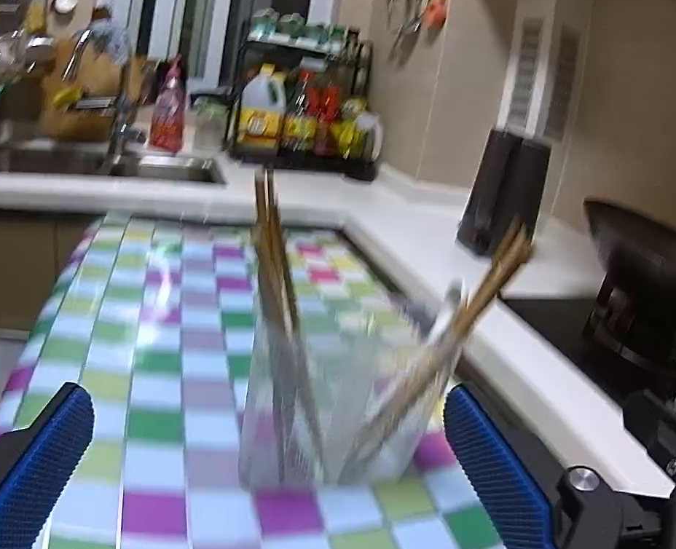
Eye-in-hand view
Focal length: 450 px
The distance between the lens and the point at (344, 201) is 101 cm.
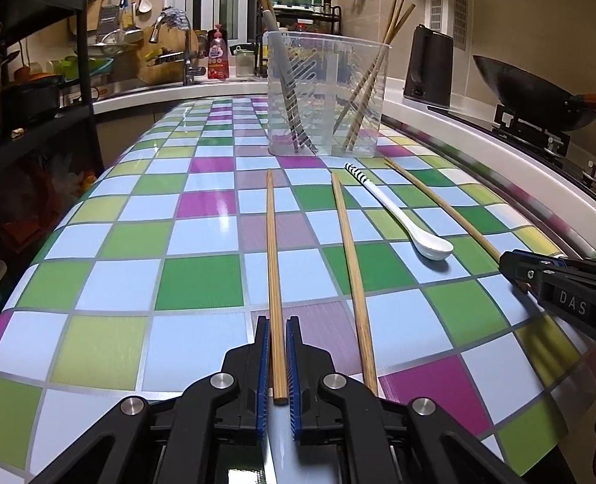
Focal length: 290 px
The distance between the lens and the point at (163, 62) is 100 cm.
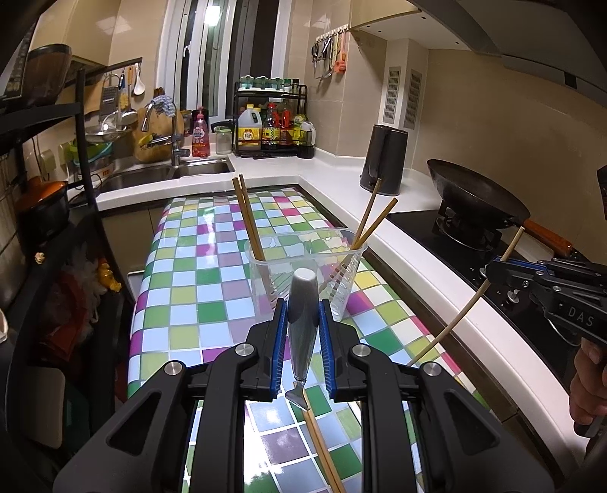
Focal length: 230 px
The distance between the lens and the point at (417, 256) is 47 cm.
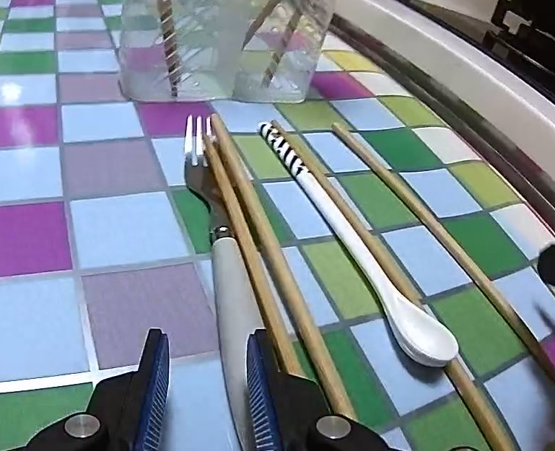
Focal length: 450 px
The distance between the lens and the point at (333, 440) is 7 cm.
